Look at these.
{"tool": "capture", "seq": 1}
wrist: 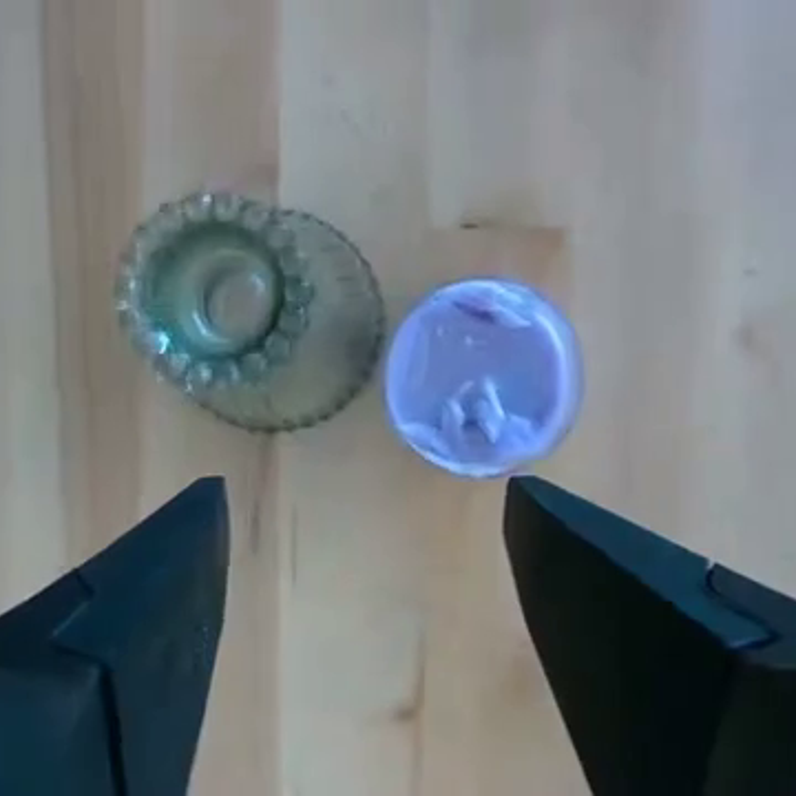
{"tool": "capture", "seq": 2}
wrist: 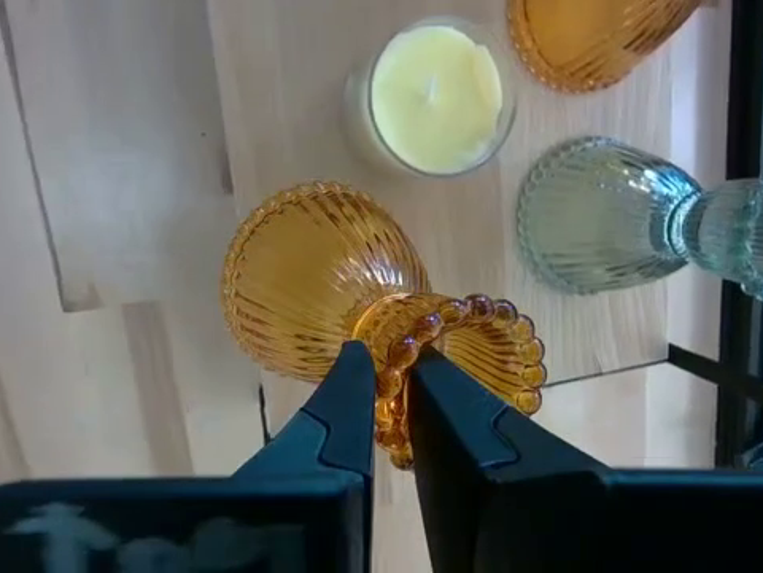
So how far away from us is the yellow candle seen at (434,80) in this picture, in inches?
The camera is 7.1 in from the yellow candle seen at (434,80).

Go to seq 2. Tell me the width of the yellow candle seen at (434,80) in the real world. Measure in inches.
2.1 in, roughly.

